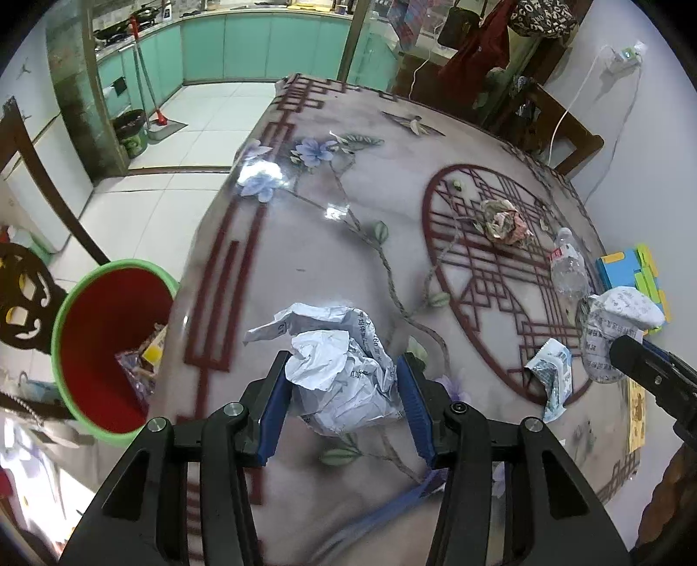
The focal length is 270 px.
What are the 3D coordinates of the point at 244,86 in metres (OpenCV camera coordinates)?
(-0.889, -1.781, 1.780)

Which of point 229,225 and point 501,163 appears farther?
point 501,163

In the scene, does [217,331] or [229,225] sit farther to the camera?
[229,225]

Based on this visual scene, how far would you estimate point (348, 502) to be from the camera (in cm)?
16.2

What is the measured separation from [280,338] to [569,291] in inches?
15.78

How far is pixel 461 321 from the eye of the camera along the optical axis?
25.9 centimetres

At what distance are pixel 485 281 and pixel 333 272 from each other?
0.614 feet

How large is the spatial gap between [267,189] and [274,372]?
0.243m

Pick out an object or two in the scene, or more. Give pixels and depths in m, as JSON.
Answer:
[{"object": "crumpled white paper ball", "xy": [344, 370], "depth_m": 0.102}]

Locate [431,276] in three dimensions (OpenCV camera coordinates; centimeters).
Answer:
(9.4, -1.0, 27.6)

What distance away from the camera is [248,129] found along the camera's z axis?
1.472m

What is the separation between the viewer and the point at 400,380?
109 millimetres

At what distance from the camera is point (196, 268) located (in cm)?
22.6

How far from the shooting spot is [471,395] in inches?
8.83

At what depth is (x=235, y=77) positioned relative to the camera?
1.775 m

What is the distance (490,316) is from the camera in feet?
0.889

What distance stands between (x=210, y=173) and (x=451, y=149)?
1.275 m

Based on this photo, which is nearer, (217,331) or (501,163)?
(217,331)
